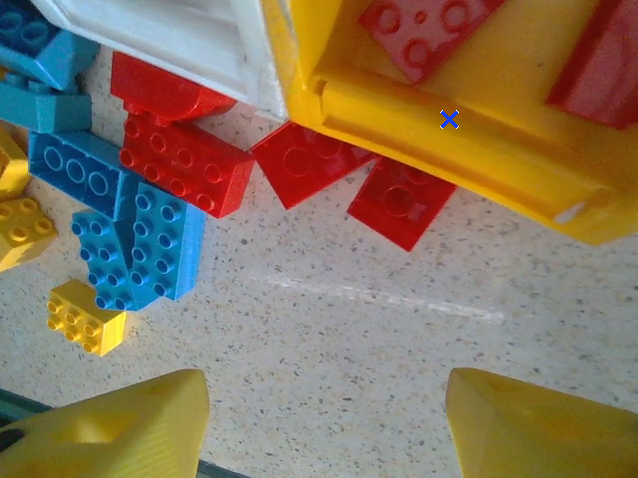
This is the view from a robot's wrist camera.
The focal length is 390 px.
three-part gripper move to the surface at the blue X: right 1.6 inches / up 2.1 inches / forward 2.5 inches
